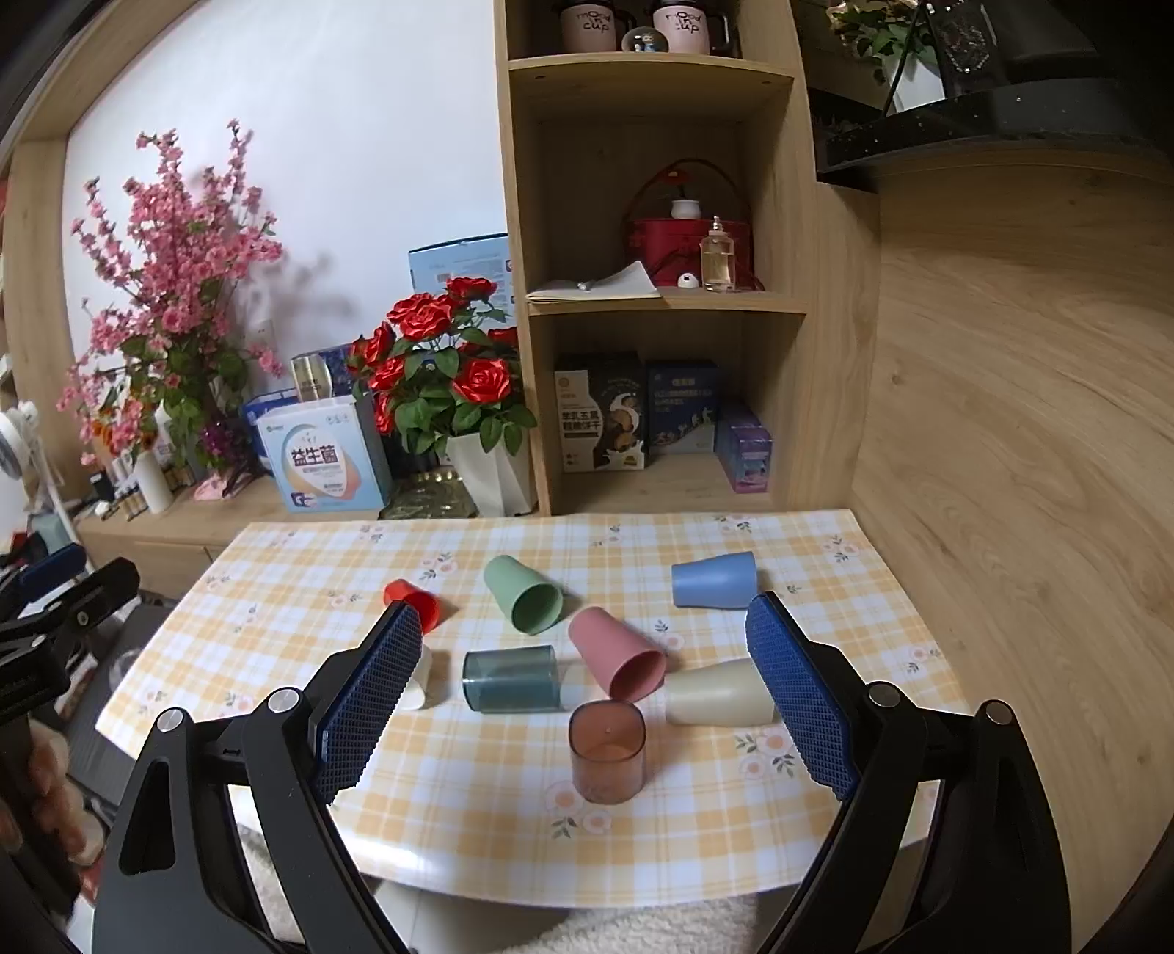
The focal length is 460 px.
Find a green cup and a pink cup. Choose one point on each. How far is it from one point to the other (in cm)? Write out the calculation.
Green cup: at (544, 607), depth ≈ 55.7 cm
Pink cup: at (625, 660), depth ≈ 40.9 cm
Difference in the image plane ≈ 8.9 cm
Depth difference = 55.7 − 40.9 = 14.8 cm
Distance = √(difference in the image plane² + depth difference²) = √(8.9² + 14.8²) = 17.3 cm
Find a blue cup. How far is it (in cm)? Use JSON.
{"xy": [723, 581], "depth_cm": 51.8}
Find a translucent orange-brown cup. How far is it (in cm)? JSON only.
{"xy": [609, 733], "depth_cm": 33.8}
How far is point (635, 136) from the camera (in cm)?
71.2
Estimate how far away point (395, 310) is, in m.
0.618
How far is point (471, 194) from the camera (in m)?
0.820
